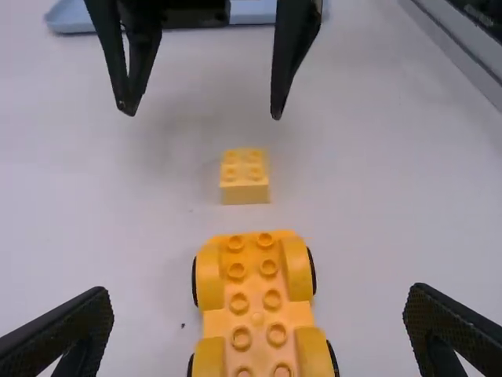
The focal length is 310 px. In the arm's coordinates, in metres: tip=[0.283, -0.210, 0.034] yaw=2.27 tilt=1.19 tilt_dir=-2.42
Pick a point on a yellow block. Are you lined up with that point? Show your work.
Yellow block: at (245, 177)
Where the gripper would land if lowered vertically: (267, 349)
Error right in the image ≈ -0.013 m
Error up in the image ≈ 0.107 m
Image right, in the arm's axes = (cos(yaw), sin(yaw)) = (cos(2.27), sin(2.27)) = (-0.644, 0.765)
Image up, in the arm's axes = (-sin(yaw), cos(yaw)) = (-0.765, -0.644)
Move = error right × image right + error up × image up = -0.013 × (-0.644, 0.765) + 0.107 × (-0.765, -0.644) = (-0.073, -0.079) m
New position = tip + move = (0.283, -0.210) + (-0.073, -0.079) = (0.210, -0.289) m
Length of the move = √((-0.073)² + (-0.079)²) = 0.108 m
Lined up (within 0.02 m)? 0.108 ≥ 0.02, so no
